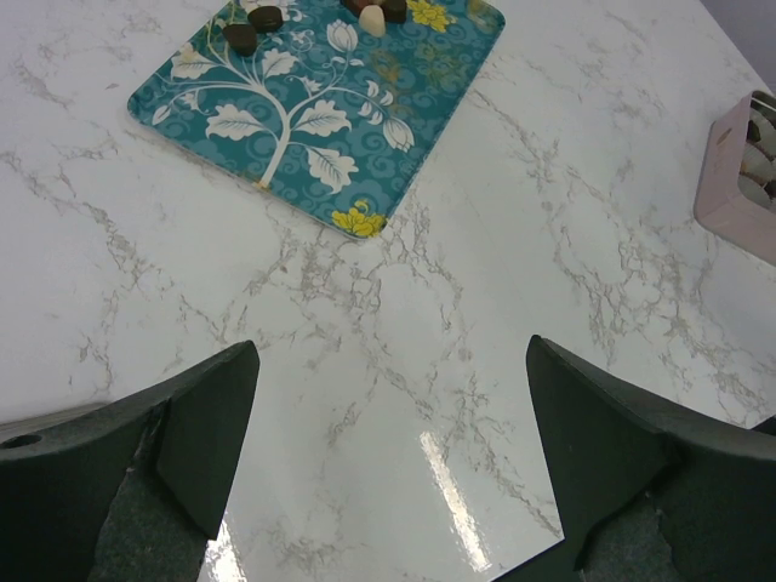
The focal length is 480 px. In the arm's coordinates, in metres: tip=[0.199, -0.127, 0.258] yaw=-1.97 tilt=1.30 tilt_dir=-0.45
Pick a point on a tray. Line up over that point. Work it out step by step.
Tray: at (330, 118)
Where the gripper would land: (334, 441)
Gap right in the image ≈ -0.022 m
Gap up in the image ≈ 0.314 m
Image right, in the arm's axes = (cos(yaw), sin(yaw)) = (cos(-1.97), sin(-1.97)) = (-0.389, -0.921)
Image up, in the arm's axes = (-sin(yaw), cos(yaw)) = (0.921, -0.389)
Move = gap right · image right + gap up · image up = -0.022 · (-0.389, -0.921) + 0.314 · (0.921, -0.389) = (0.298, -0.102) m
New position = tip + move = (0.199, -0.127) + (0.298, -0.102) = (0.497, -0.229) m
Length of the move = √(0.298² + (-0.102)²) = 0.315 m
Lined up already (within 0.02 m)? 0.315 ≥ 0.02, so no
